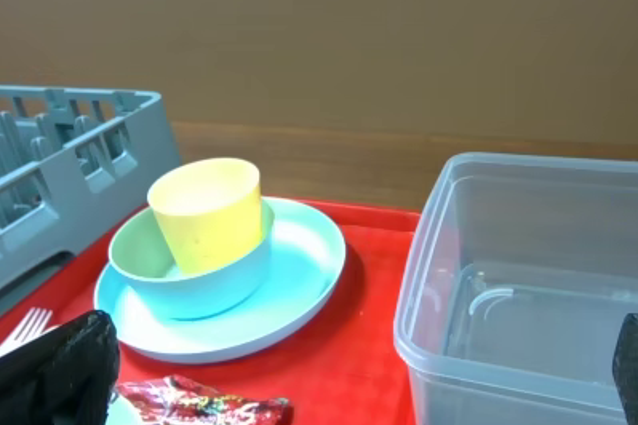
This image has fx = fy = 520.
Operator: If the robot picked up the cup and carried it over to the blue plate near (216, 339), would it move up or down in the image?
Robot: Down
Operator: To line up with the cup, does the gripper go right or left?
Robot: Left
Operator: Which way should the gripper move sideways to get away from the blue plate near (216, 339), left or right?
Robot: Right
Operator: Is it true that advancing the gripper 400 mm would make its fingertips overshoot the cup? (yes/no)
Robot: Yes
